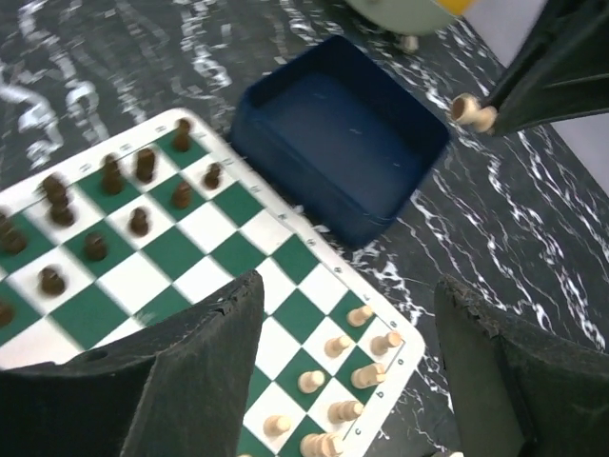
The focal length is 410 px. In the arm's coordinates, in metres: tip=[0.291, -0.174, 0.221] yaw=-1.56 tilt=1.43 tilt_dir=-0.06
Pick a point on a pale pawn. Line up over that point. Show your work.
Pale pawn: at (368, 376)
Spot straight below the gripper: (228, 381)
Gap right in the picture ≈ 0.105 m
Gap up in the picture ≈ 0.009 m
Picture right, in the arm's axes = (cos(yaw), sin(yaw)) = (cos(-1.56), sin(-1.56)) = (0.011, -1.000)
Picture up, in the arm's axes = (-sin(yaw), cos(yaw)) = (1.000, 0.011)
Move = gap right * picture right + gap up * picture up = 0.105 * (0.011, -1.000) + 0.009 * (1.000, 0.011) = (0.010, -0.105) m
Target = tip + move = (0.291, -0.174) + (0.010, -0.105) = (0.301, -0.279) m
Distance to move = sqrt(0.010^2 + (-0.105)^2) = 0.105 m
Lined up before the move (within 0.02 m)? 0.105 >= 0.02, so no
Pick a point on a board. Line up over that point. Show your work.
Board: at (236, 232)
Spot straight below the gripper: (228, 381)
Gap right in the picture ≈ -0.014 m
Gap up in the picture ≈ 0.124 m
Picture right, in the arm's axes = (cos(yaw), sin(yaw)) = (cos(-1.56), sin(-1.56)) = (0.011, -1.000)
Picture up, in the arm's axes = (-sin(yaw), cos(yaw)) = (1.000, 0.011)
Move = gap right * picture right + gap up * picture up = -0.014 * (0.011, -1.000) + 0.124 * (1.000, 0.011) = (0.124, 0.015) m
Target = tip + move = (0.291, -0.174) + (0.124, 0.015) = (0.415, -0.159) m
Distance to move = sqrt(0.124^2 + 0.015^2) = 0.125 m
Lined up before the move (within 0.02 m)? 0.125 >= 0.02, so no
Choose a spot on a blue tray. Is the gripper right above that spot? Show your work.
Blue tray: at (335, 133)
Spot straight below the gripper: (228, 381)
Gap right in the picture ≈ 0.076 m
Gap up in the picture ≈ 0.279 m
Picture right, in the arm's axes = (cos(yaw), sin(yaw)) = (cos(-1.56), sin(-1.56)) = (0.011, -1.000)
Picture up, in the arm's axes = (-sin(yaw), cos(yaw)) = (1.000, 0.011)
Move = gap right * picture right + gap up * picture up = 0.076 * (0.011, -1.000) + 0.279 * (1.000, 0.011) = (0.280, -0.073) m
Target = tip + move = (0.291, -0.174) + (0.280, -0.073) = (0.571, -0.247) m
Distance to move = sqrt(0.280^2 + (-0.073)^2) = 0.289 m
Lined up (within 0.02 m)? 0.289 >= 0.02, so no
